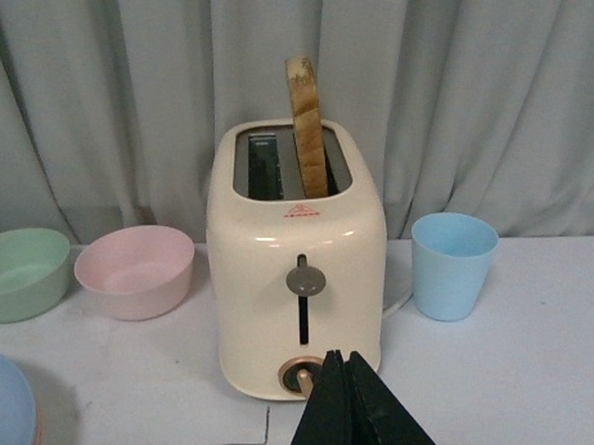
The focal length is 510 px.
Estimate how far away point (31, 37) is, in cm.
46.3
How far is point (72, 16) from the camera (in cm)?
42.5
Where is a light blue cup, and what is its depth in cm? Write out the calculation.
Pixel: (453, 243)
Endpoints: (455, 214), (455, 320)
Apparent size = 320 − 214 = 106 px
Physical size ≈ 10.1 cm
Depth = focal length × physical size ÷ apparent size = 510 × 10.1 ÷ 106 = 48.6 cm
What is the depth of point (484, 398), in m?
0.411
